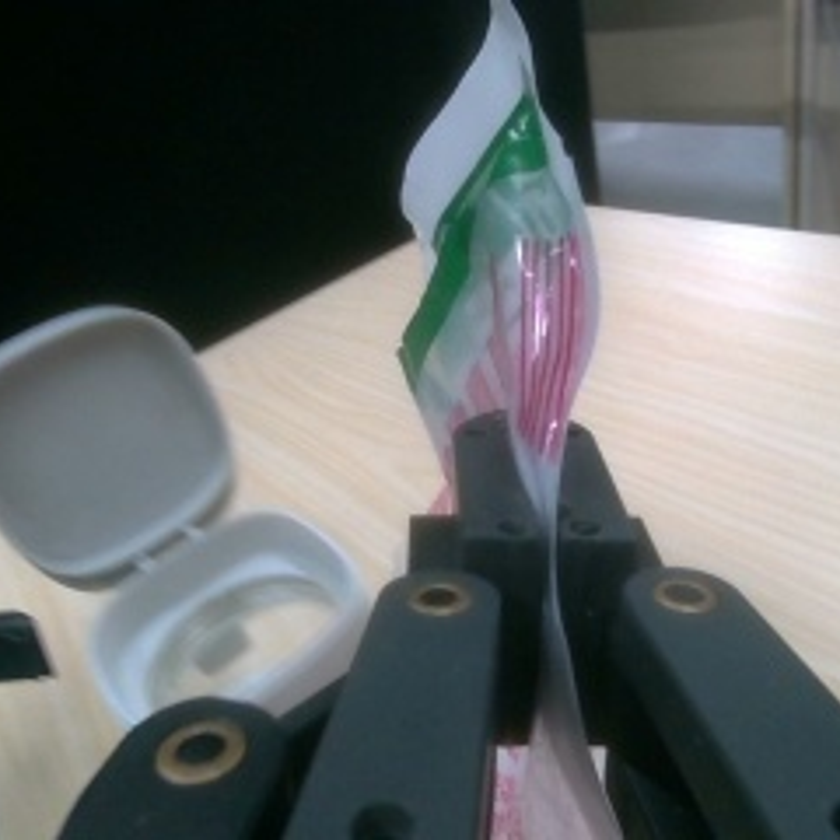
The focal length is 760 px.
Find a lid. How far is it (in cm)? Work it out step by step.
Pixel: (82, 421)
Edges: (25, 332), (157, 552)
Apparent size = √((157 - 25)² + (552 - 332)²) = 257 px
Actual size ≈ 7.9 cm
Distance from the camera = focal length × actual size / apparent size = 760 × 7.9 / 257 = 23.4 cm
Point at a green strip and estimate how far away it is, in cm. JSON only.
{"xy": [512, 155], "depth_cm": 11.8}
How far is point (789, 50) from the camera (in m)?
1.558
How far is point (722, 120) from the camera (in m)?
1.757
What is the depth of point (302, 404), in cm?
51.8
